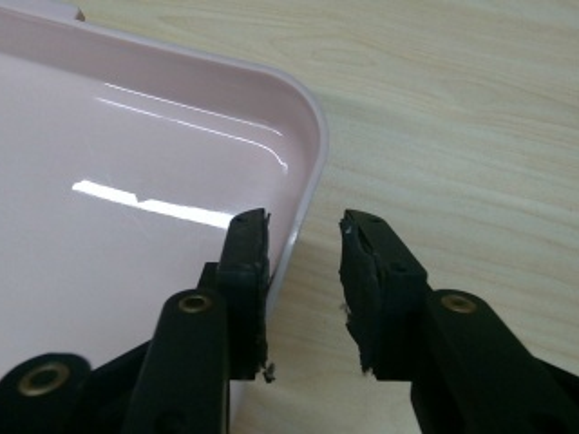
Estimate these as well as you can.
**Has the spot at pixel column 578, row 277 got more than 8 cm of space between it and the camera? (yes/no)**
Yes

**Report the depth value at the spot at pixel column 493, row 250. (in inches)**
It's roughly 8.0 in from the lens.

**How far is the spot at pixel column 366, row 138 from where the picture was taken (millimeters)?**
It's roughly 219 mm from the lens.

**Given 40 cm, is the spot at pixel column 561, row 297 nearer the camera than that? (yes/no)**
Yes

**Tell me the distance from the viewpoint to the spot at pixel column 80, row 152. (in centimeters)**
About 18.8 cm from the camera.

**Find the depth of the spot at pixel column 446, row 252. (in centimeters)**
I'd estimate 20.5 cm.

